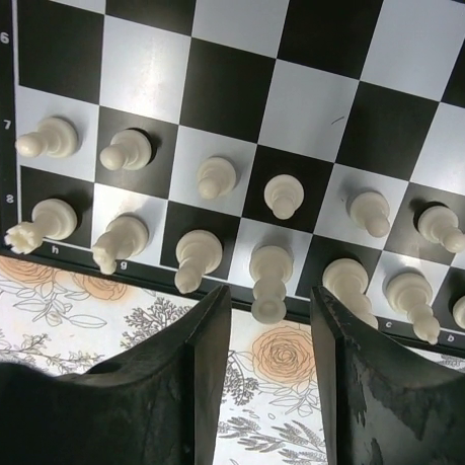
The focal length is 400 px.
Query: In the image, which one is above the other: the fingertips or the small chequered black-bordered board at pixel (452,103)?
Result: the small chequered black-bordered board at pixel (452,103)
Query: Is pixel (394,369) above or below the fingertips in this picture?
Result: below
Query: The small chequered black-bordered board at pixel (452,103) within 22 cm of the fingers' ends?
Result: yes
